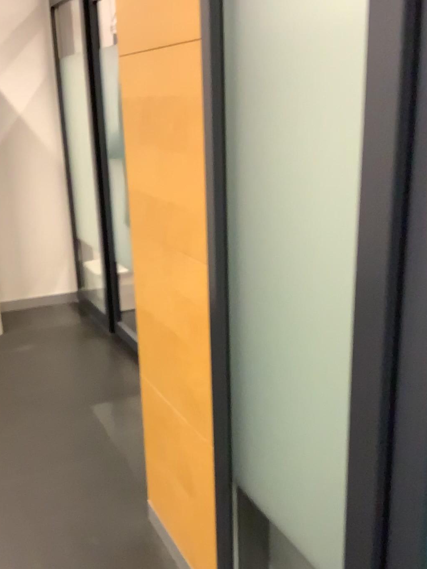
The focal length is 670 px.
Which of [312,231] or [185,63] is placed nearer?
[312,231]

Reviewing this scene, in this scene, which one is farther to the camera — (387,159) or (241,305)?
(241,305)

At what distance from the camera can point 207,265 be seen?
5.24 ft

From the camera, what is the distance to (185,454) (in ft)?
6.38

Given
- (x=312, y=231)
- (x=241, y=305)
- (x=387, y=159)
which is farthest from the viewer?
(x=241, y=305)

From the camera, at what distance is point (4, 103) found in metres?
4.61

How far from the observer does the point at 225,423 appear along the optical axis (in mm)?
1650

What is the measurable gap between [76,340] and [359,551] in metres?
3.28

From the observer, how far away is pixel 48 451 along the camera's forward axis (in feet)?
9.43

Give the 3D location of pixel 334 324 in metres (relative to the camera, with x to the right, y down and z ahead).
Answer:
(0.21, 0.07, 1.18)

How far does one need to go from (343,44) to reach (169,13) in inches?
27.3

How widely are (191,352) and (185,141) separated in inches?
22.1

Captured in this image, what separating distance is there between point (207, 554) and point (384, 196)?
135 centimetres

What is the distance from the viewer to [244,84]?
1.41 m

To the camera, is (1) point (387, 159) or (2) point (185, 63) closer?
(1) point (387, 159)

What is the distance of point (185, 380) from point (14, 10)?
359cm

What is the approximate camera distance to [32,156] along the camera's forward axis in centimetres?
477

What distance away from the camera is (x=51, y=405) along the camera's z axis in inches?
131

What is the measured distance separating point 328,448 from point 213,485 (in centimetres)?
54

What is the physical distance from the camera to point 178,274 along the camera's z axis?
180 centimetres

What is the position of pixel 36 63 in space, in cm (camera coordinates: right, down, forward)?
(-122, -152, 464)

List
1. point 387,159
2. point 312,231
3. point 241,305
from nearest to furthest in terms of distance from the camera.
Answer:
point 387,159 → point 312,231 → point 241,305

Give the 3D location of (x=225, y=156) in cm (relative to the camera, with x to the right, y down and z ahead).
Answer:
(3, -28, 149)
